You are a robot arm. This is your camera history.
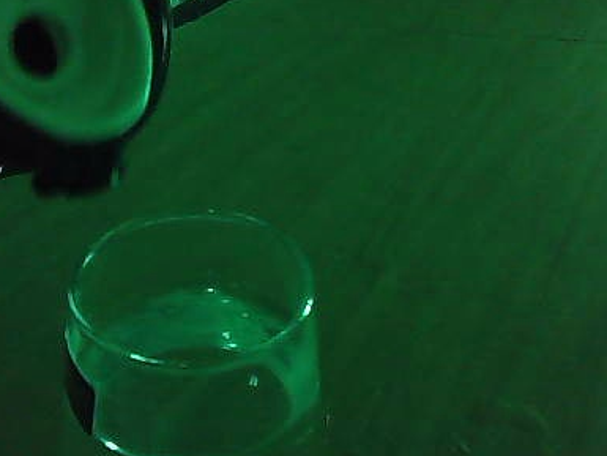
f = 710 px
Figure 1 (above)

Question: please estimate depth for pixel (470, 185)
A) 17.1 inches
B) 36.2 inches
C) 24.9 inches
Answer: C

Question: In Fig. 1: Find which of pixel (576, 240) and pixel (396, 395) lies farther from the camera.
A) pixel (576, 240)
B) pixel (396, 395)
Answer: A

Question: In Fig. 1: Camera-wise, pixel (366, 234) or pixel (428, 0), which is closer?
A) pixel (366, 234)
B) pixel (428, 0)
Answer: A

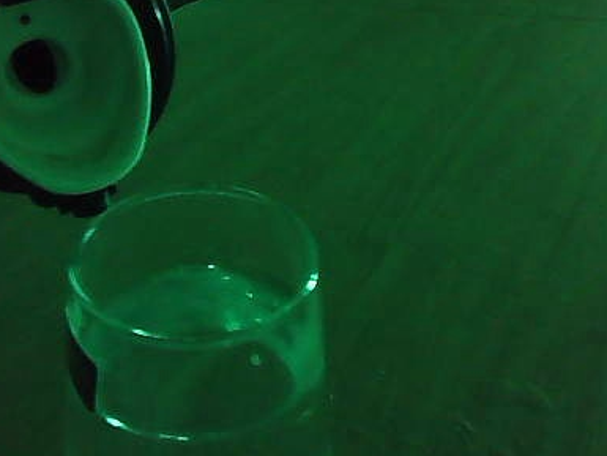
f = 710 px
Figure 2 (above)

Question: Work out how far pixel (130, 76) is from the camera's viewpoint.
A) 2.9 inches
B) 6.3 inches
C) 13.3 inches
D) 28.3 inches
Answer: B

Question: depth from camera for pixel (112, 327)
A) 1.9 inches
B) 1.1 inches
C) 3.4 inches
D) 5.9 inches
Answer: D

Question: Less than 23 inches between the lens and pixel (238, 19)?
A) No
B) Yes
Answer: A

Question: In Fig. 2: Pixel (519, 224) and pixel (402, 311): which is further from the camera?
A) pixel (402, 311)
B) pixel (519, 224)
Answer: B

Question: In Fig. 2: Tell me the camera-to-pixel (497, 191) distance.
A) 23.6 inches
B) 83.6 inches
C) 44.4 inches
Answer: A

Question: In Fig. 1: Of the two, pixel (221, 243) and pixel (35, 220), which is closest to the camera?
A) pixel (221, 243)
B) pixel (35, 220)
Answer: A

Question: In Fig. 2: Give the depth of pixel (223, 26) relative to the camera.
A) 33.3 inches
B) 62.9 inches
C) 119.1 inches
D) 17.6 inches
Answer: A

